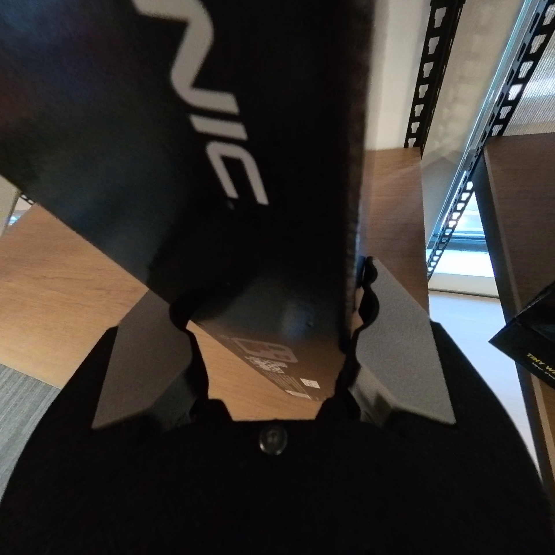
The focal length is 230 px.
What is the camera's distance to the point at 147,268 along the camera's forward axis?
7.2 cm

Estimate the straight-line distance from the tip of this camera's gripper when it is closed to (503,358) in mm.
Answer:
936

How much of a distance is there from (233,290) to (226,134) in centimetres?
4.5

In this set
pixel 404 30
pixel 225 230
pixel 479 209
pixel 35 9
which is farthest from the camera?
pixel 479 209

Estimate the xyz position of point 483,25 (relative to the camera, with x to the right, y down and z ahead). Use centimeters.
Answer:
(30.3, -37.1, 34.3)

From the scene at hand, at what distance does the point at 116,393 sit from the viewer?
0.206ft

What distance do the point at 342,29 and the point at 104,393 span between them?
0.289 feet

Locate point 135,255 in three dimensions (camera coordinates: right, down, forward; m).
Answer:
(-0.041, -0.006, 0.067)

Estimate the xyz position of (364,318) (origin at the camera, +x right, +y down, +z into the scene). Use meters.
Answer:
(0.038, 0.018, 0.103)

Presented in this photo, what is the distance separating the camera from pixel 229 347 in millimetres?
125

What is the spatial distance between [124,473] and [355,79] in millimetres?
76

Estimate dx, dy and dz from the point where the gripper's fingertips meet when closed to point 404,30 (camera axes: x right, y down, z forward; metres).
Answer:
(0.202, -0.376, 0.214)

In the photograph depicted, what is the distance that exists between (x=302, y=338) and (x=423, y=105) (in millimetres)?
543

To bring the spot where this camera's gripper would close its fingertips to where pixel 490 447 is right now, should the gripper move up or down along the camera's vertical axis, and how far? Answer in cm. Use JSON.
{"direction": "down", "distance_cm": 5.1}

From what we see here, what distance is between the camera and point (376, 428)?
52 millimetres

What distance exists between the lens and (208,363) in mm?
336

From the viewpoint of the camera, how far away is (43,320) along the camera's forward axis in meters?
0.48

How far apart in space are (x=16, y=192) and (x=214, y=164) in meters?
0.12

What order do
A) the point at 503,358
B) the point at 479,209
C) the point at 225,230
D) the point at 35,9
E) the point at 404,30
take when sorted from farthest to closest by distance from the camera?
the point at 503,358 → the point at 479,209 → the point at 404,30 → the point at 225,230 → the point at 35,9

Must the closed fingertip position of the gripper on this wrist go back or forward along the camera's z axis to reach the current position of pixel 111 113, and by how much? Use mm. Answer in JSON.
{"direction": "back", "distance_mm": 117}

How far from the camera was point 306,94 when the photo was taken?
0.098 ft

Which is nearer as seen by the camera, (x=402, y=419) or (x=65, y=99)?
(x=65, y=99)

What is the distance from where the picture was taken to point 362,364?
0.230 ft

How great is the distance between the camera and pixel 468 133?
45.5 cm

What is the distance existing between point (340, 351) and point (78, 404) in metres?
0.08

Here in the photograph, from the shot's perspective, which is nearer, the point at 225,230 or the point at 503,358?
the point at 225,230

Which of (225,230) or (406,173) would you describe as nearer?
(225,230)
